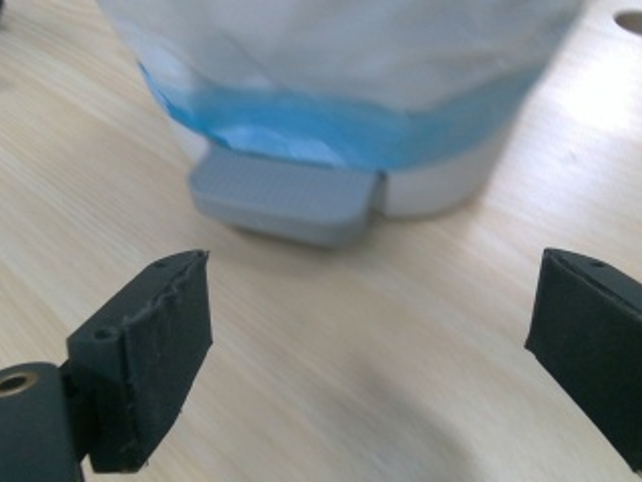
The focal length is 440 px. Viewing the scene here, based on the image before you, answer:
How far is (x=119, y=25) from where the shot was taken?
5.94 inches

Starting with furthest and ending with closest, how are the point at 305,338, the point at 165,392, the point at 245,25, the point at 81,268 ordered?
the point at 81,268, the point at 305,338, the point at 245,25, the point at 165,392

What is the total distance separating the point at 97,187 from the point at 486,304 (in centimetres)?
18.0

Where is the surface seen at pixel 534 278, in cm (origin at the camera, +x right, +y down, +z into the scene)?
(8.5, 1.5, 17.1)

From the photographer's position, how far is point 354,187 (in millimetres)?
158

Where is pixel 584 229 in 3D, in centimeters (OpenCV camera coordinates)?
(11.5, -0.5, 18.6)

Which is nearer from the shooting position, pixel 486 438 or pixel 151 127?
pixel 486 438

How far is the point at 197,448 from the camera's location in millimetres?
133

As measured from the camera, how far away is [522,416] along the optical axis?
13.7 centimetres

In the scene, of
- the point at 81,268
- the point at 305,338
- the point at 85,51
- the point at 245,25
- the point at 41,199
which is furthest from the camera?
the point at 85,51

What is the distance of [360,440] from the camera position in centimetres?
13.4

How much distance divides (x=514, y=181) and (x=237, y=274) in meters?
0.14

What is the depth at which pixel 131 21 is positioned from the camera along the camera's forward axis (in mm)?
146

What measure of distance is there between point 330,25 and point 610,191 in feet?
0.52

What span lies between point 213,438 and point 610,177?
0.21 metres

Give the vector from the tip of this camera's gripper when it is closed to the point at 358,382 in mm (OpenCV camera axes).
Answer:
(1, 41, 33)

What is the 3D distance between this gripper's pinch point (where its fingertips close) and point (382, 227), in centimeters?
7.9

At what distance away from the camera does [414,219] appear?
191 millimetres

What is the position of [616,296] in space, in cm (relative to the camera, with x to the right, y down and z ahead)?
(4.8, 0.9, 7.0)

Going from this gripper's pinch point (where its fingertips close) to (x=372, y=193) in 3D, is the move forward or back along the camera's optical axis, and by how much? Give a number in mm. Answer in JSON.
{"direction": "forward", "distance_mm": 48}

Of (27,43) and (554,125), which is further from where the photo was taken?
(27,43)

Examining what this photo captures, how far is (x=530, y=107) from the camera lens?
0.806 ft

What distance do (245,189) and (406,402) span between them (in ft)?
0.30

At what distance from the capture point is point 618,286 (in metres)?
0.07

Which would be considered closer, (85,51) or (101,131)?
(101,131)

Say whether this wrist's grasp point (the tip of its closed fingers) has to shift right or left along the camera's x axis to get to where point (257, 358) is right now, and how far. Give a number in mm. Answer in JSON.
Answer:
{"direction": "left", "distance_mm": 33}

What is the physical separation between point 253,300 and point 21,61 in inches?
9.72
